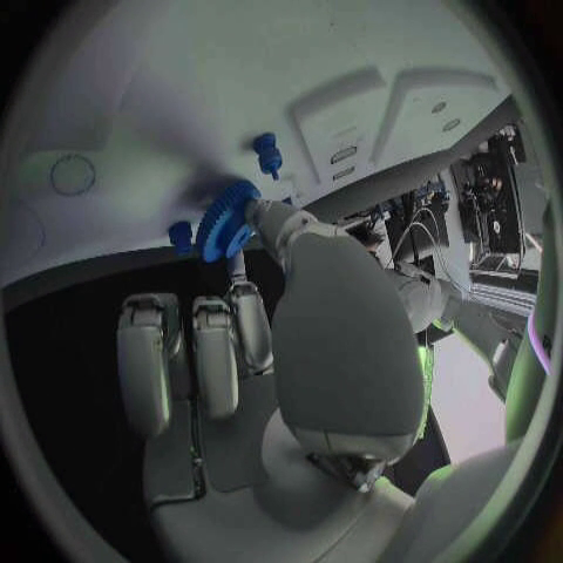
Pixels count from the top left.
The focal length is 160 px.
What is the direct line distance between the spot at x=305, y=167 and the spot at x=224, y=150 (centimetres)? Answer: I'd say 8 centimetres.
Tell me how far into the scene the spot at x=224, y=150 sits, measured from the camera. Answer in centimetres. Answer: It's roughly 8 centimetres from the lens.
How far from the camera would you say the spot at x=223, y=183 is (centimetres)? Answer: Roughly 11 centimetres from the viewpoint.
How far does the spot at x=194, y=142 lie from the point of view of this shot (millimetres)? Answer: Depth: 60 millimetres.
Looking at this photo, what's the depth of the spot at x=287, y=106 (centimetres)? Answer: The spot at x=287, y=106 sits about 6 centimetres away.
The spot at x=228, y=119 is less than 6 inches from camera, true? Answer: Yes.
